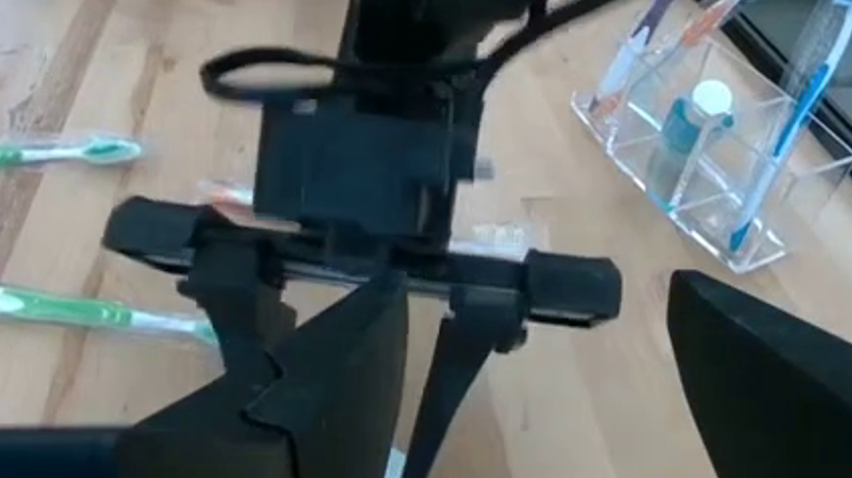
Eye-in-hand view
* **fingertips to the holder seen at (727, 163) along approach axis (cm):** 28.8
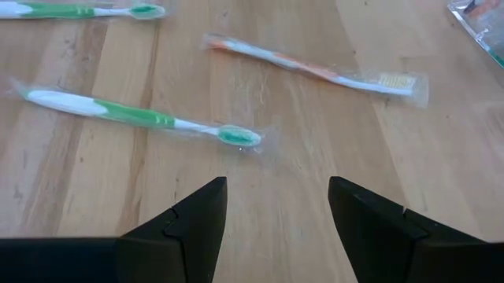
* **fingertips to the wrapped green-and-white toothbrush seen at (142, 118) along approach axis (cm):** 8.9
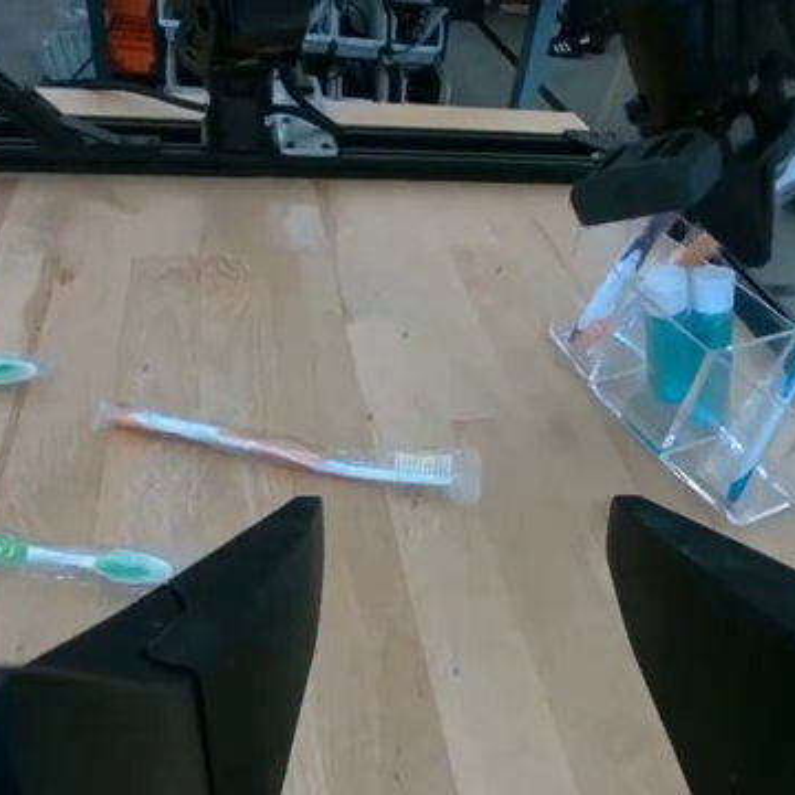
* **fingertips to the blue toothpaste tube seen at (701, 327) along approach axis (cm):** 28.3
